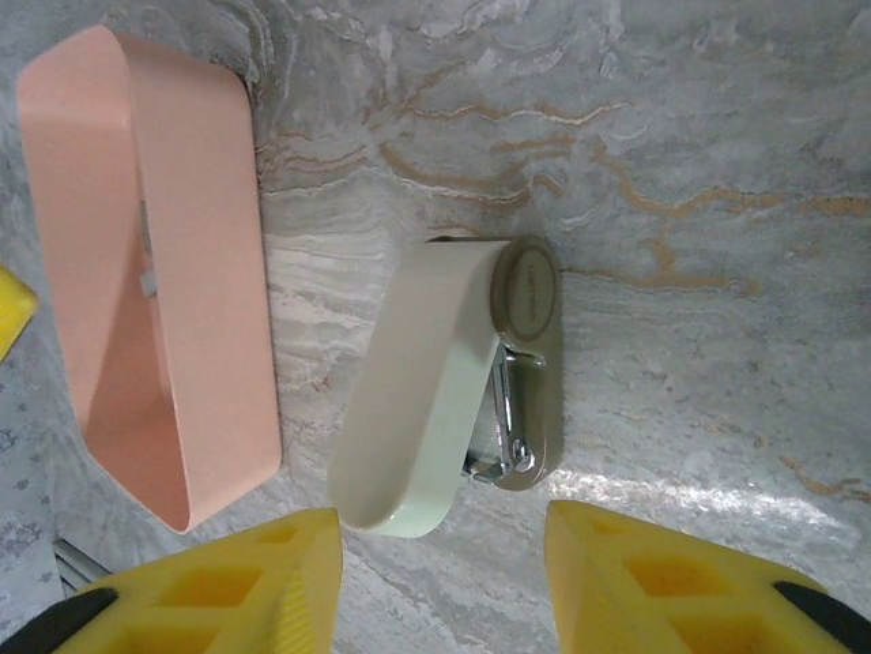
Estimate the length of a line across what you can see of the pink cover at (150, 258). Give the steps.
Physical size ≈ 17.4 cm
Endpoints: (126, 35), (181, 530)
Size in pixels = √((181 − 126)² + (530 − 35)²) = 498 px
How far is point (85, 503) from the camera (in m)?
0.484
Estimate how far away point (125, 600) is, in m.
0.062
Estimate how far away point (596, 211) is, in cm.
11.7
